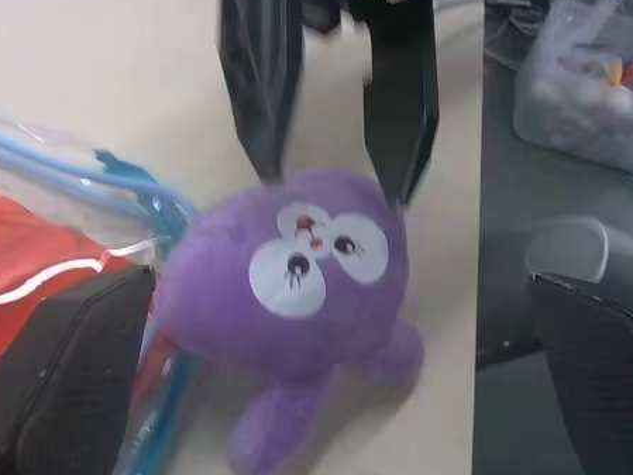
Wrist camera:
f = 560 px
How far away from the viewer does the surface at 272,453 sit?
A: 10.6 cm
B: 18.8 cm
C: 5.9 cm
B
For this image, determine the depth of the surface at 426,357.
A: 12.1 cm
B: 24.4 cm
B
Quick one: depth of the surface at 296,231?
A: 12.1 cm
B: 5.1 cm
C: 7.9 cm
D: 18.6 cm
D
